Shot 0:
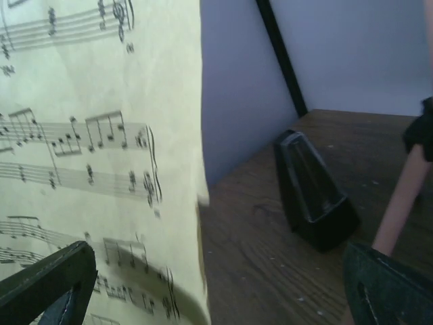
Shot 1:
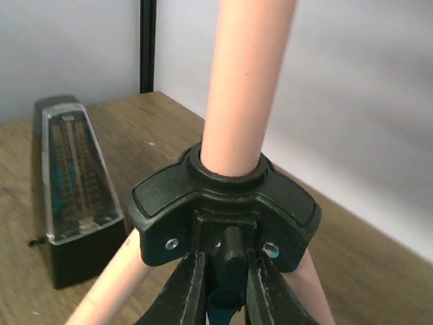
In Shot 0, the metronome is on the right.
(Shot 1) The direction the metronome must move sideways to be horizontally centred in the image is right.
